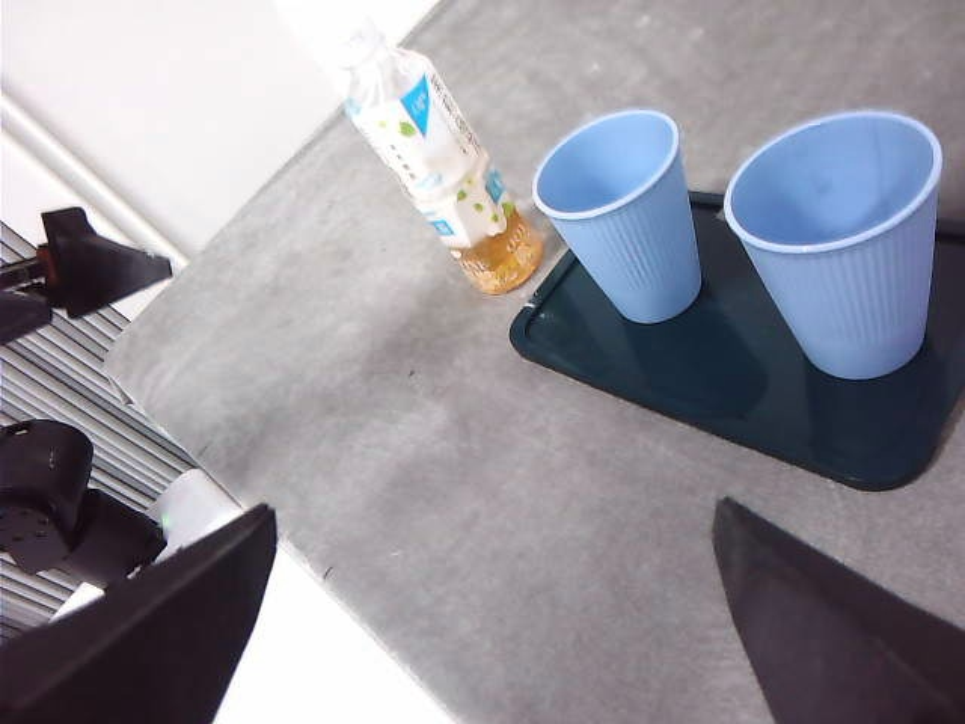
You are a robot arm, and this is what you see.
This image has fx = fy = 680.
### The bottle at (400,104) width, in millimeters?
The width of the bottle at (400,104) is 57 mm.

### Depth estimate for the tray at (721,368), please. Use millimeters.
The tray at (721,368) lies at roughly 383 mm from the camera.

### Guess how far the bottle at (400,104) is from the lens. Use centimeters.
The bottle at (400,104) sits 39.3 cm from the camera.

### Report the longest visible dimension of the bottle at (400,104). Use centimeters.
The real-world length of the bottle at (400,104) comes to approximately 20.6 cm.

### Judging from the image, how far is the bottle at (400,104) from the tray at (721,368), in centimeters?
As the crow flies, the bottle at (400,104) to the tray at (721,368) is 23.8 cm.

